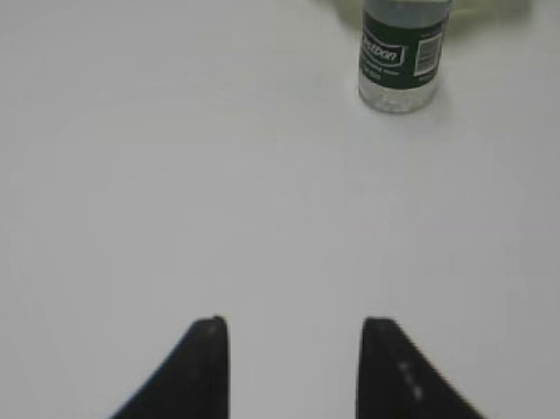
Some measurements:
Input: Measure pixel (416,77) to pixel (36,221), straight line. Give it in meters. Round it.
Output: ~0.27 m
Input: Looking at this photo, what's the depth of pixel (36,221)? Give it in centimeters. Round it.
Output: Roughly 44 cm.
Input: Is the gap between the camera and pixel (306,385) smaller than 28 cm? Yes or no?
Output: No.
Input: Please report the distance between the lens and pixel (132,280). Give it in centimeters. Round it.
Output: About 41 cm from the camera.
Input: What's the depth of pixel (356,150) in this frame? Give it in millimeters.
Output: Close to 480 mm.
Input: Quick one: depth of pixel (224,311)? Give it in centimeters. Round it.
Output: About 40 cm from the camera.
